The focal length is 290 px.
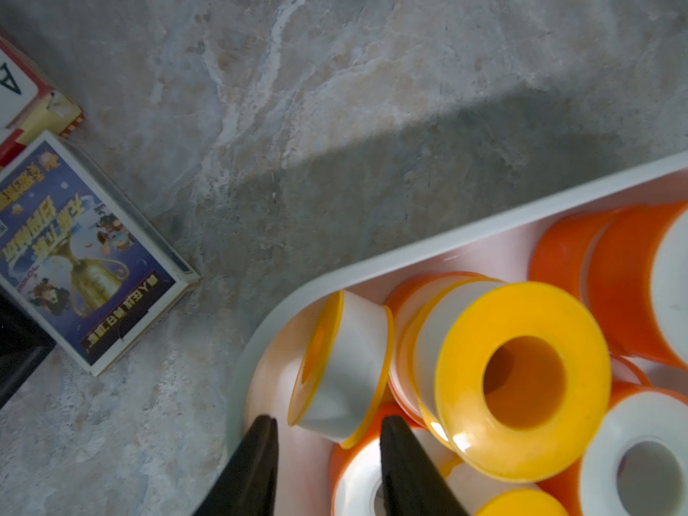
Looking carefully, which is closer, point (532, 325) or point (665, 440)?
point (532, 325)

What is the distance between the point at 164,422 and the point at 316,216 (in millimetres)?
132

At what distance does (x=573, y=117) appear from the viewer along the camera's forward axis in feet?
0.57

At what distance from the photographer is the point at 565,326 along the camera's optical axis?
9.5 centimetres

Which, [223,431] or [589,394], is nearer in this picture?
[589,394]

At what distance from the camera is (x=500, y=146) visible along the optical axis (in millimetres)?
170

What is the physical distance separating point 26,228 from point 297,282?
125 millimetres

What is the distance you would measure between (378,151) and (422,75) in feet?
0.15

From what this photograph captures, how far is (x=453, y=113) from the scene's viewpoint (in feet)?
0.55

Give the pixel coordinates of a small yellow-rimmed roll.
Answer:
[342,366]

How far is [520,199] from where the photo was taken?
6.68 inches

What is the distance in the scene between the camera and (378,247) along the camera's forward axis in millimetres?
160

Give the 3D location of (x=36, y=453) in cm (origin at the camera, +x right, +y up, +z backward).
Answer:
(-16.1, -9.6, -14.0)

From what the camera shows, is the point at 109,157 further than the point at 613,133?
No

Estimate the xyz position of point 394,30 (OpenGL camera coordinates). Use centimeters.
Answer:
(2.7, 11.8, -16.3)

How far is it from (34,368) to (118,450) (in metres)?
0.06

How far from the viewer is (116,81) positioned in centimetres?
14.5

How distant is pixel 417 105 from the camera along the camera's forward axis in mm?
165
